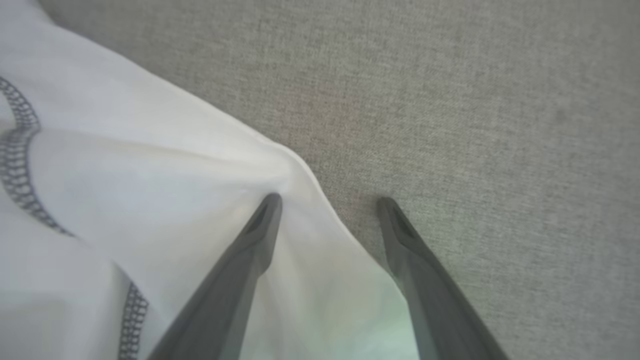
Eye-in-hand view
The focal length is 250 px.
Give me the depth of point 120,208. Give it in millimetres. 100 millimetres
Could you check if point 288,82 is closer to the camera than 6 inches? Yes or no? yes
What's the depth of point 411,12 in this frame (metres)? 0.100 metres
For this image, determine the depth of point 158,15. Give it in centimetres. 9.5 centimetres
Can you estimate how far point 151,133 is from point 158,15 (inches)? 1.8 inches
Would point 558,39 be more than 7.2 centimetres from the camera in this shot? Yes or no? yes
